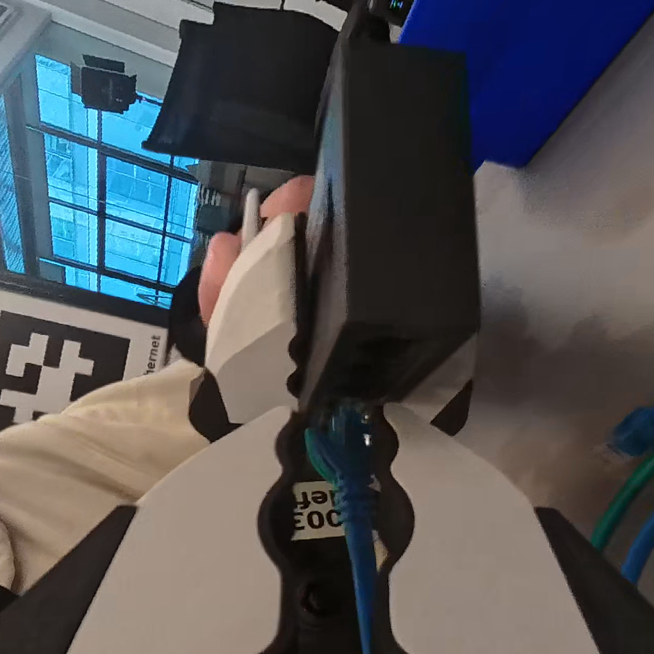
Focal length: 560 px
(1) Who's farther from the camera here, the spot at (473, 292) or the spot at (223, 383)?
Solution: spot at (223, 383)
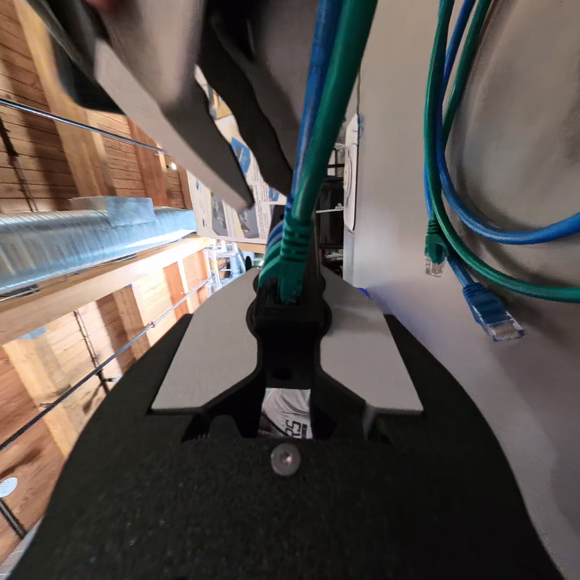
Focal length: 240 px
(2) Who's farther from the camera here, the green plug at (434, 248) or the blue plug at (489, 314)?
Solution: green plug
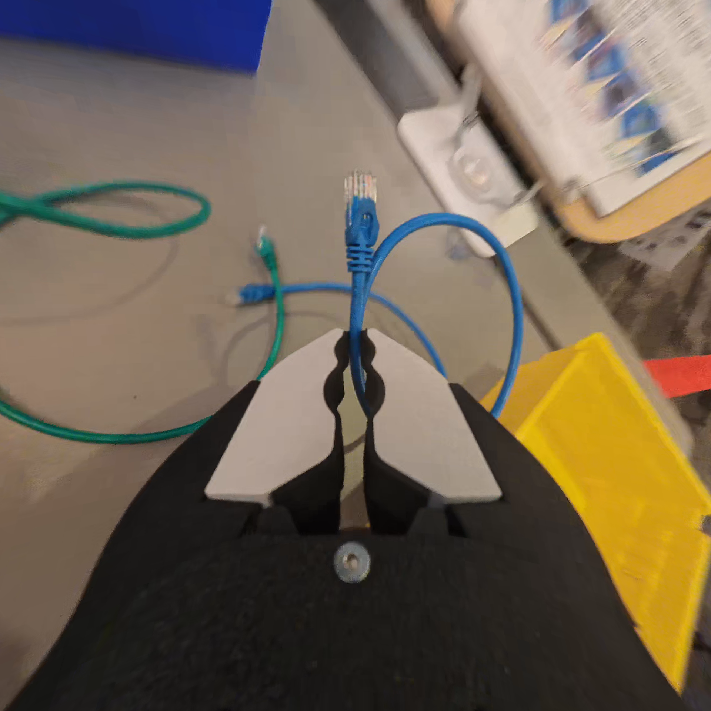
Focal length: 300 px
(3) Who's farther from the camera here, the green plug at (265, 248) or the yellow bin at (600, 481)?
Solution: yellow bin
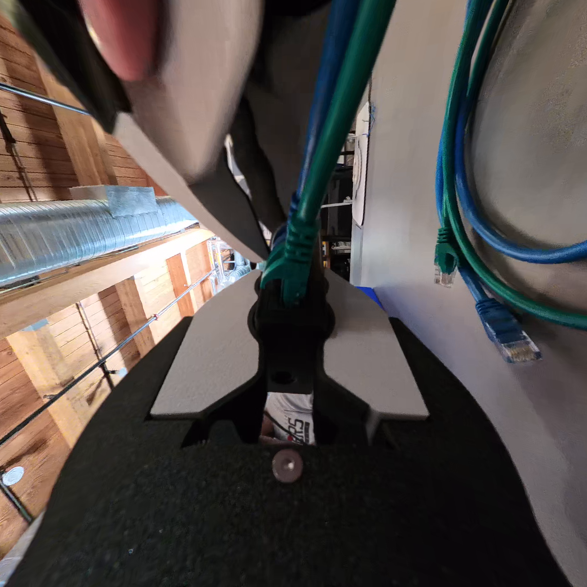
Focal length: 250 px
(4) Who's farther from the camera here, the black switch at (291, 348) or the grey table at (413, 220)?
Solution: grey table
